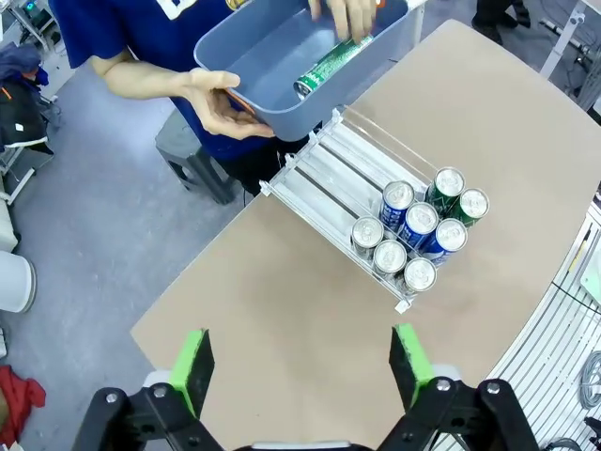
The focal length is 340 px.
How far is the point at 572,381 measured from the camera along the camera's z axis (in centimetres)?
59.8

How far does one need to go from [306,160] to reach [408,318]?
0.385 metres

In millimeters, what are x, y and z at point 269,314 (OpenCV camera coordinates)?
(-62, 167, 641)

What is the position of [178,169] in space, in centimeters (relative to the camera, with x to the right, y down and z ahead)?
(-61.4, -29.2, 160.1)

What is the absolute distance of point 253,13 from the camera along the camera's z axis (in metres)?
0.441

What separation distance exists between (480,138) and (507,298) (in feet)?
1.164

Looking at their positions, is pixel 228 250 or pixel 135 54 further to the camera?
pixel 228 250

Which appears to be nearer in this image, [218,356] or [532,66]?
[218,356]

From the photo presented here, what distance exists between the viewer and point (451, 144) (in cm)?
68.0

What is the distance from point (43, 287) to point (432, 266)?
226.7 centimetres

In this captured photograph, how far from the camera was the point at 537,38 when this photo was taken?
178.6cm

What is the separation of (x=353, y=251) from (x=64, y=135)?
100.11 inches

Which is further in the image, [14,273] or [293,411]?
[14,273]

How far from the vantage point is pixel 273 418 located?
58.2 centimetres

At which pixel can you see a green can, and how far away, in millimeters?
[331,68], 418 millimeters

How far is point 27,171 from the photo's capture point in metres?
2.052

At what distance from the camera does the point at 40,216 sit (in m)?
1.900

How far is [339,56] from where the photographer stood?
421mm
